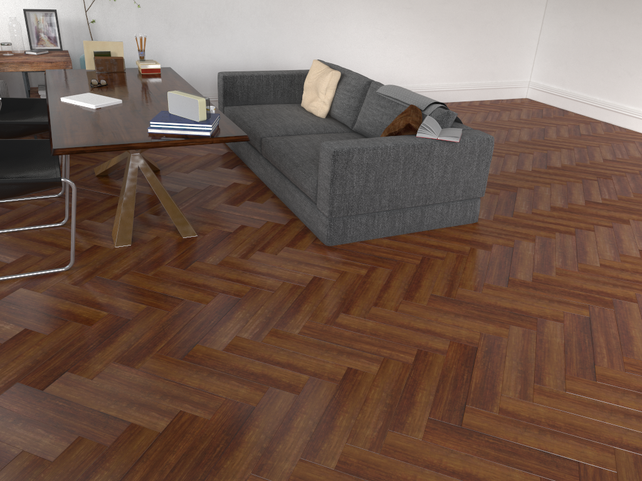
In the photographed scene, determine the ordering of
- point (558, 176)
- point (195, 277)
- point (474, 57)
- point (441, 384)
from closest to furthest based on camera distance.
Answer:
1. point (441, 384)
2. point (195, 277)
3. point (558, 176)
4. point (474, 57)

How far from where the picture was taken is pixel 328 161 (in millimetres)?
3389

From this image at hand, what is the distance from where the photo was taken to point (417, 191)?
12.2ft

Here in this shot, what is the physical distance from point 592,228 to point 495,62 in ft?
14.9

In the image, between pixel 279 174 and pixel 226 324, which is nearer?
pixel 226 324

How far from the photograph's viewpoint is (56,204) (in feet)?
13.1

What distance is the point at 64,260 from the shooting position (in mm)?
3270

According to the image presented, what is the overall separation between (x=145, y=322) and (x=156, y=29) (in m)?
4.20

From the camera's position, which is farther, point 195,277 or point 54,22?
point 54,22

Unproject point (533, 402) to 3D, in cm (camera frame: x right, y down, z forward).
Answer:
(91, 65, 239)

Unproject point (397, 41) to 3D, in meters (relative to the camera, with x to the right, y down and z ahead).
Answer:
(0.98, -2.69, 7.07)

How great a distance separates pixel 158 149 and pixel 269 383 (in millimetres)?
3471

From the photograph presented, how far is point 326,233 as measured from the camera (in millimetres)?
3582

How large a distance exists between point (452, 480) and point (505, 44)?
23.6 ft

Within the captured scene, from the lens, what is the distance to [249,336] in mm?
2705

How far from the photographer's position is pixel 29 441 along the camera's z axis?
2.06 m

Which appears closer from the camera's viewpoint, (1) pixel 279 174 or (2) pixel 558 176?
(1) pixel 279 174

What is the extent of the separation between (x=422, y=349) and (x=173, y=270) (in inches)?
59.3

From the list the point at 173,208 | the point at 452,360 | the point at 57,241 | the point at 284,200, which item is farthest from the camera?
the point at 284,200

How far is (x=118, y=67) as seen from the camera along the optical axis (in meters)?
4.55

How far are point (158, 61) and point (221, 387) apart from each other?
4682 mm

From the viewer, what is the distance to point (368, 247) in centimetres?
363

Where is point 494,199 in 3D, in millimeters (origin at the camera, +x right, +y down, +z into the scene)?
(1408, -432, 4516)
